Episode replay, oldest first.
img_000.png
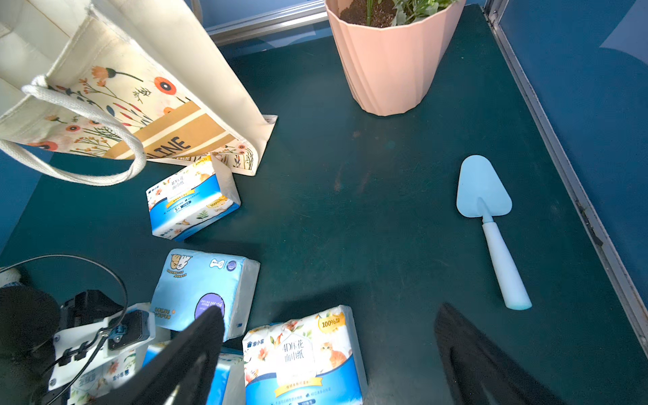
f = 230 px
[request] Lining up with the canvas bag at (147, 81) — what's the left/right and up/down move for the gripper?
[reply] left by 233 mm and up by 76 mm
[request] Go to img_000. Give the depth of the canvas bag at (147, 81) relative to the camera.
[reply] 295 mm
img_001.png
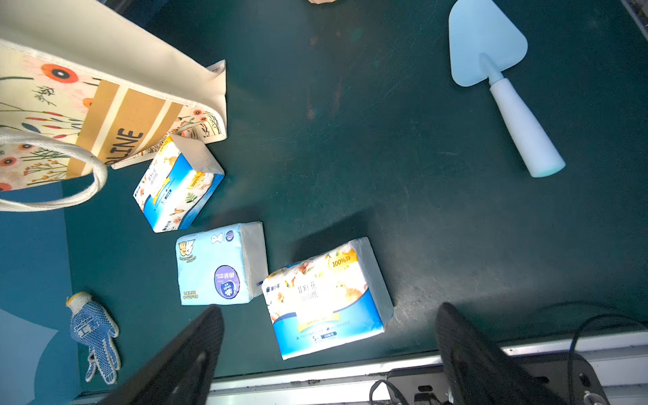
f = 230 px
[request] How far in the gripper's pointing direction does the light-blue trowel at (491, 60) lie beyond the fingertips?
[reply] 226 mm
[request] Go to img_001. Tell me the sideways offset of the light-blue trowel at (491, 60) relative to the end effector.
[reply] right by 185 mm
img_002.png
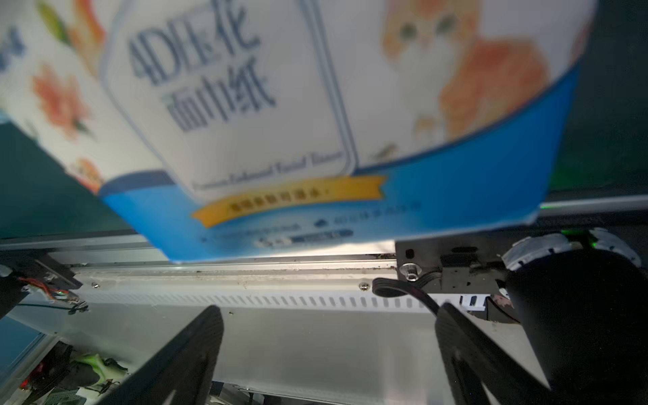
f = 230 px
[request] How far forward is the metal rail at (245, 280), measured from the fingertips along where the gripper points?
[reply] 106 mm
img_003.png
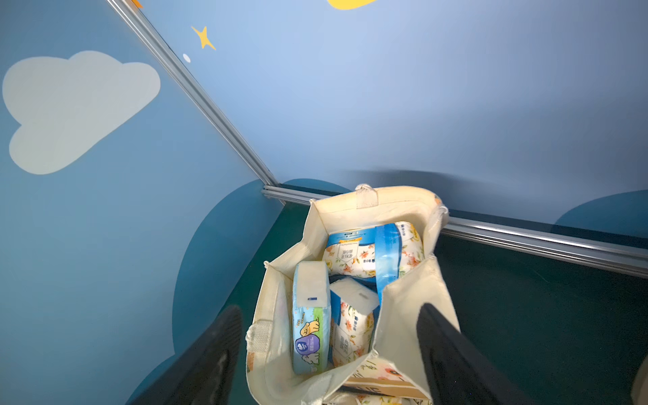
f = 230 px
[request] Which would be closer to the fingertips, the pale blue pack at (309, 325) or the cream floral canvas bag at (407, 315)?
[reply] the cream floral canvas bag
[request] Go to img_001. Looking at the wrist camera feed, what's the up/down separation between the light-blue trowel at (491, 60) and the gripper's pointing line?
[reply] up by 97 mm
